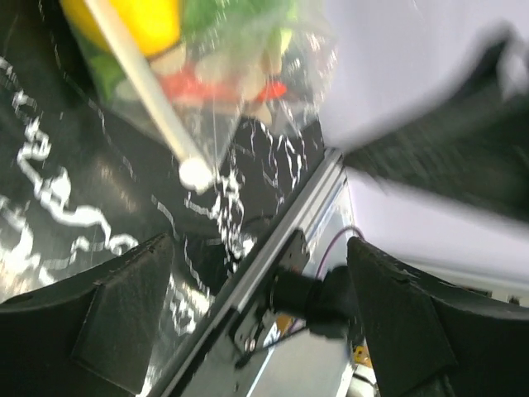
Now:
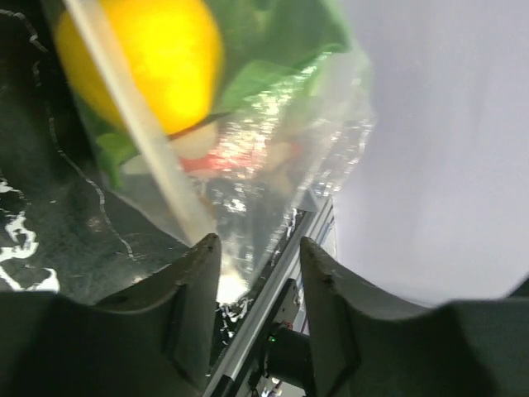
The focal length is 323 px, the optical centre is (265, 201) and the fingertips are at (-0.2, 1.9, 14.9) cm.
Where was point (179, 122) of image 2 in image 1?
[152, 44]
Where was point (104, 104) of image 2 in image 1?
[87, 21]
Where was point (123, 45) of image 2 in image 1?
out of view
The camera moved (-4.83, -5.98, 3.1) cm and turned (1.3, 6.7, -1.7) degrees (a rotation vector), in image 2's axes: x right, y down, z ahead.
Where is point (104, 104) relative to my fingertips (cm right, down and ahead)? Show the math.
In image 1: (87, 21)
Lens distortion: small
Corrected for the turn = (87, 21) rotated by (-1.3, -6.7, 1.7) degrees = (43, 11)
Disparity in y = 11 - 104 = -93 px
Pixels from centre = 11 - 201 = -190 px
Depth = (focal length * move down - pixels from centre * move ahead) / disparity = (323 * (-5.98) - (-190) * 3.1) / (-93) = (-1931.54 - (-589)) / (-93) = -1342.54 / (-93) = 14.4 cm
Right of the camera = (x - centre x) * depth / focal length = (104 - 265) * 14.4 / 323 = -7.2 cm
Down from the camera = (y - centre y) * depth / focal length = (104 - 201) * 14.4 / 323 = -4.3 cm
Offset = (right, down, depth) - fingertips = (-7.2, -4.3, 14.4) - (-0.2, 1.9, 14.9) = (-7.0, -6.2, -0.5) cm
If I closed now, would that point be between the fingertips? no
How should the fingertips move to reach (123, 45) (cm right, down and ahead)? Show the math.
In image 1: out of view, so can't triangulate
Depth ~ 13.3 cm
Right of the camera = (x - centre x) * depth / focal length = (123 - 265) * 13.3 / 323 = -5.8 cm
Down from the camera = (y - centre y) * depth / focal length = (45 - 201) * 13.3 / 323 = -6.4 cm
Offset = (right, down, depth) - fingertips = (-5.8, -6.4, 13.3) - (-0.2, 1.9, 14.9) = (-5.6, -8.3, -1.6) cm
If I closed now, would that point be between the fingertips? no
